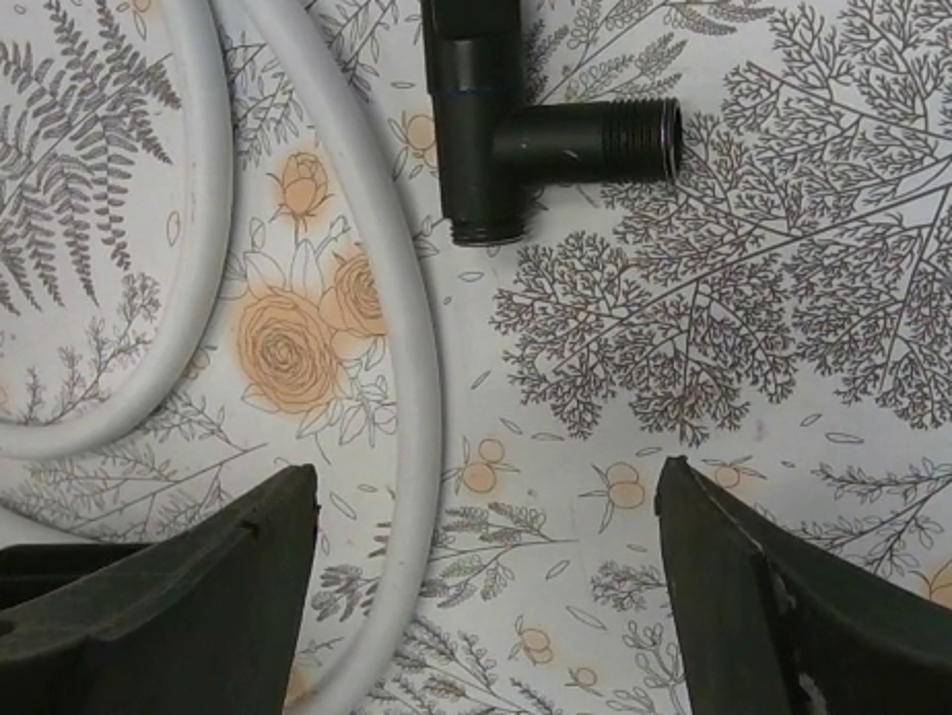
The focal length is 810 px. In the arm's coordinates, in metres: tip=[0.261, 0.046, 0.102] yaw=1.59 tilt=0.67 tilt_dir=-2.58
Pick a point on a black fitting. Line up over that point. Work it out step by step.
Black fitting: pixel (501, 147)
Spot straight below the gripper: (613, 353)
Gap right in the image ≈ -0.025 m
Gap up in the image ≈ 0.057 m
Image right, in the arm's axes = (cos(yaw), sin(yaw)) = (cos(1.59), sin(1.59)) = (-0.019, 1.000)
Image up, in the arm's axes = (-sin(yaw), cos(yaw)) = (-1.000, -0.019)
Move = gap right × image right + gap up × image up = -0.025 × (-0.019, 1.000) + 0.057 × (-1.000, -0.019) = (-0.057, -0.026) m
New position = tip + move = (0.261, 0.046) + (-0.057, -0.026) = (0.204, 0.020) m
Distance to move = √((-0.057)² + (-0.026)²) = 0.063 m
Lined up to begin with (within 0.02 m)? 0.063 ≥ 0.02, so no
